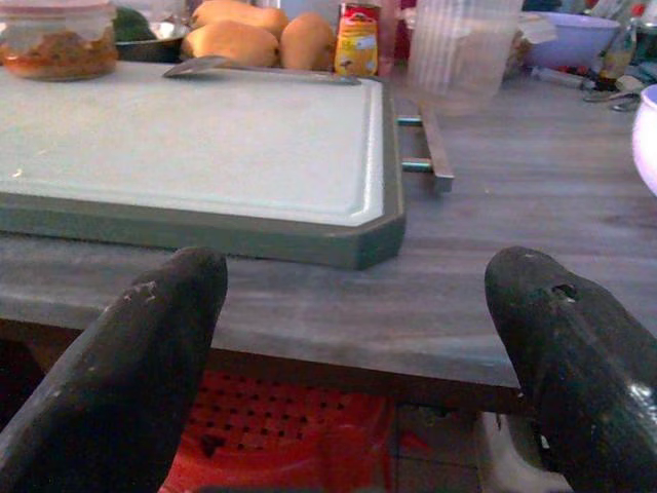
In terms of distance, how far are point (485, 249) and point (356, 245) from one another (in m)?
0.073

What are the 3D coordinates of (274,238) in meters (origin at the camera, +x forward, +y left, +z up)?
(0.185, 0.027, 0.002)

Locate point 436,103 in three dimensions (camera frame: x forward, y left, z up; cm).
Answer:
(39.2, -9.6, 13.3)

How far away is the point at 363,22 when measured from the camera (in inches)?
16.35

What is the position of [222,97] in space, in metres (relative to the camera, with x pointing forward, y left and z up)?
(0.338, 0.092, 0.120)

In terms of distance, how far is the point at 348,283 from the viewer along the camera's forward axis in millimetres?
185

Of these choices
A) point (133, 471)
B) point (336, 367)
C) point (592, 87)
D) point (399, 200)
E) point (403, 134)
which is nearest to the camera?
point (133, 471)

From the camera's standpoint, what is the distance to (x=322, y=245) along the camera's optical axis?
0.185 metres

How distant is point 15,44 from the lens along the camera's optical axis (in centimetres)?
32.8

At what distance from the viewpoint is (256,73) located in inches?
15.89

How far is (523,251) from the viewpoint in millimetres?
97

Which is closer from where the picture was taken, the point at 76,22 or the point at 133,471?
the point at 133,471

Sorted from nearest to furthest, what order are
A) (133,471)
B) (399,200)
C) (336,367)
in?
(133,471), (336,367), (399,200)

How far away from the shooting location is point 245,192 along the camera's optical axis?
20.9 cm

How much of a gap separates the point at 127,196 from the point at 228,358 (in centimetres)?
9.5

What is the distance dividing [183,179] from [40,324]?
0.093 m

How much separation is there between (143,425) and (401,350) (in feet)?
0.370

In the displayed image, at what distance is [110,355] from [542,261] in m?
0.083

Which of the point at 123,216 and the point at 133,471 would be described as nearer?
the point at 133,471

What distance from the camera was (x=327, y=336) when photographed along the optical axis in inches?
6.37

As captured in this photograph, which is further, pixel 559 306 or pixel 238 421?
pixel 238 421

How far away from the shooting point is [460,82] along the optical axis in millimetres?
381

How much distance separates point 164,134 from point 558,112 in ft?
1.226
